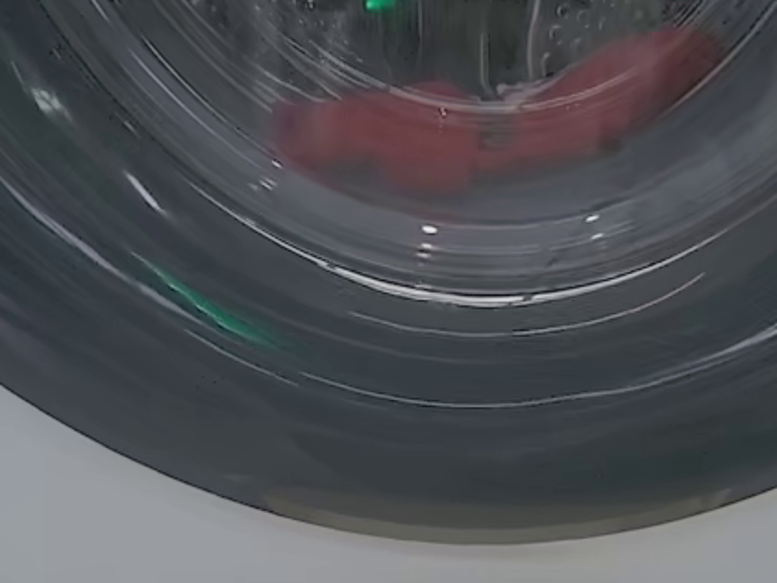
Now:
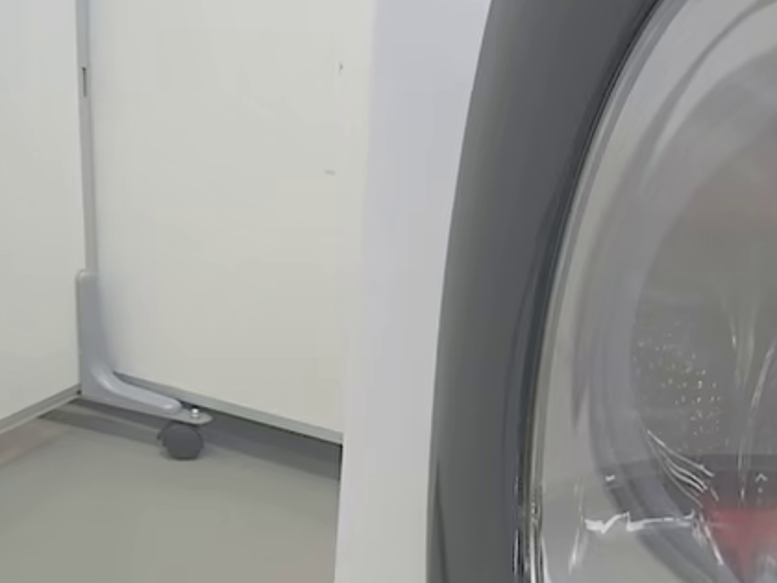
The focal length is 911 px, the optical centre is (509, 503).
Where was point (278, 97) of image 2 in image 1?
out of view
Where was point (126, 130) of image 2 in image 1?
out of view
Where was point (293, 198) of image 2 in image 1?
out of view
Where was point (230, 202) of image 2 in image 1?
out of view
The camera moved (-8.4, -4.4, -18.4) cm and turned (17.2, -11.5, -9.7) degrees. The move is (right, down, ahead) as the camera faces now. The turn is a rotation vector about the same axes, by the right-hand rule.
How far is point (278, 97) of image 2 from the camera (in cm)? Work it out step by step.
Match in image 1: out of view, so can't triangulate
Depth by eye ≈ 102.6 cm
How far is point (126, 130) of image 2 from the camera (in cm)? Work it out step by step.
Match in image 1: out of view, so can't triangulate
Depth by eye ≈ 108.2 cm
